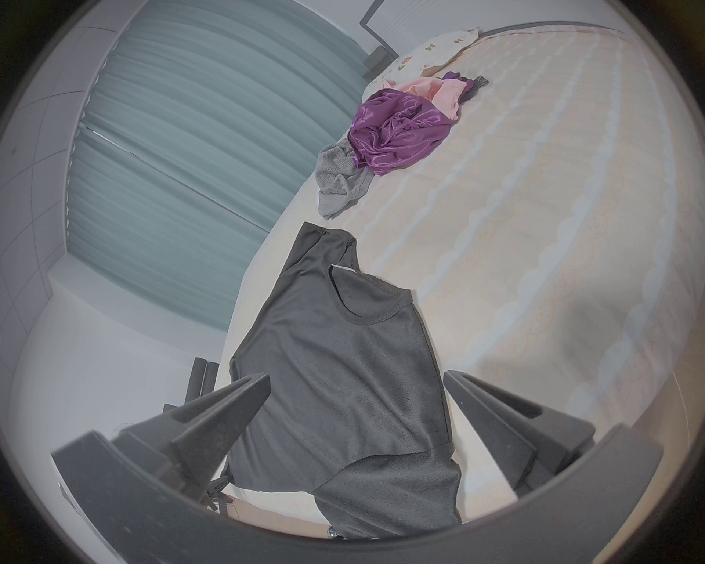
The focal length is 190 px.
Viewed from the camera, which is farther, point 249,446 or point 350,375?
point 249,446

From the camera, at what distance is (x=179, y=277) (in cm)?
167.8

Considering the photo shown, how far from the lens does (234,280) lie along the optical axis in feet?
6.236

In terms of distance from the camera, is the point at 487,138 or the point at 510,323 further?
the point at 487,138

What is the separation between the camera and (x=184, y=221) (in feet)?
4.465

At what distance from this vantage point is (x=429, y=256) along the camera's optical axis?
0.191 meters

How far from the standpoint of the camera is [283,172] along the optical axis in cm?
136.5

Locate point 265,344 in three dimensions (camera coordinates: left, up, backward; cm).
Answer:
(20.3, -14.6, -41.0)

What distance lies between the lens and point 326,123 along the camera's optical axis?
120.9 centimetres

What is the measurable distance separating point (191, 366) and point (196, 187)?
1.968m

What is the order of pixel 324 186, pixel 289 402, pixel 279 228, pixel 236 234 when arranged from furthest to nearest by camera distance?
pixel 236 234 > pixel 279 228 > pixel 324 186 > pixel 289 402

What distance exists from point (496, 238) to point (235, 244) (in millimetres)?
1984

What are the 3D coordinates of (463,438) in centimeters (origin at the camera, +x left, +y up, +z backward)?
(-7.7, -10.9, -9.8)

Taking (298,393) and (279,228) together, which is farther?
(279,228)

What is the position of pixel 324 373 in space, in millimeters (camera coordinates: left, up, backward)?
(35, -114, -225)

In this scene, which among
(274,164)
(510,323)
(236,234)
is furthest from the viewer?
(236,234)

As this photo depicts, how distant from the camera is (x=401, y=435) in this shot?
12.2 centimetres

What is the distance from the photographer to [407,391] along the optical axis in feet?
0.461

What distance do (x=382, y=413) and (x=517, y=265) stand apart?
0.540 feet

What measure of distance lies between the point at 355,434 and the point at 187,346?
2732mm

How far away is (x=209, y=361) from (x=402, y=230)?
2751 mm

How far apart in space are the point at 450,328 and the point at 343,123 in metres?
1.698

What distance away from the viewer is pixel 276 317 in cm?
42.2
